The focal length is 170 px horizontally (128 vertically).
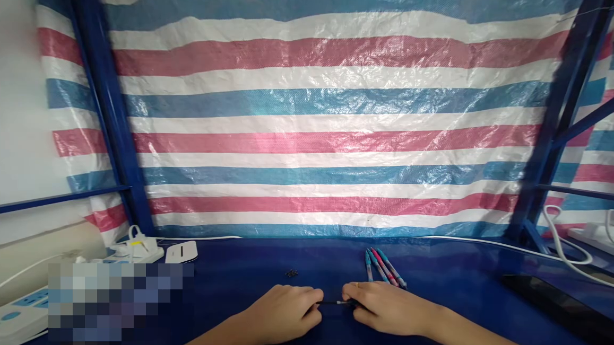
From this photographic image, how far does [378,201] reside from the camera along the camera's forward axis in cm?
53.3

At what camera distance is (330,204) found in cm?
55.9

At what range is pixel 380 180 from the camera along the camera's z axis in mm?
526

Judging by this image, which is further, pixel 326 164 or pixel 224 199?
pixel 224 199

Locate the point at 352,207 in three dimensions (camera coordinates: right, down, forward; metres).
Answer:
(0.151, 0.154, 0.550)

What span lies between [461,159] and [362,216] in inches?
14.12

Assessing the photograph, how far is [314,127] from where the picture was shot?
46.0cm

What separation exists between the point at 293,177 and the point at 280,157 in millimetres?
89

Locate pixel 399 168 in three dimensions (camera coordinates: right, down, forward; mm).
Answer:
(289, -18, 514)

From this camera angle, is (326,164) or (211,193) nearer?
(326,164)

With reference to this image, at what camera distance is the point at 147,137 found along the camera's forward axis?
539 mm

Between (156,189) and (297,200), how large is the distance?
1.508 feet

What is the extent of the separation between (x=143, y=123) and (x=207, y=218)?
42.5 cm

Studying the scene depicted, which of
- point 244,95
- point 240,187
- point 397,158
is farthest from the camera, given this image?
point 240,187

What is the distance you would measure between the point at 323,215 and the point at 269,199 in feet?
0.640

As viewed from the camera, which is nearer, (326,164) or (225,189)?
(326,164)

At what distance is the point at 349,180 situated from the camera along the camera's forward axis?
0.523m

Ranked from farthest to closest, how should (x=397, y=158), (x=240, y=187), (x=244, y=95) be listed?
1. (x=240, y=187)
2. (x=397, y=158)
3. (x=244, y=95)

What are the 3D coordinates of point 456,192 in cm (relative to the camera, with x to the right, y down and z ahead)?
(44.0, 7.8, 47.4)

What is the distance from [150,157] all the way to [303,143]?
1.556 ft

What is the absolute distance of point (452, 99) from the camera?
1.416 feet

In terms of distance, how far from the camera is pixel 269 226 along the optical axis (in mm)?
591

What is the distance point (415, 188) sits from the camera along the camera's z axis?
49.6cm
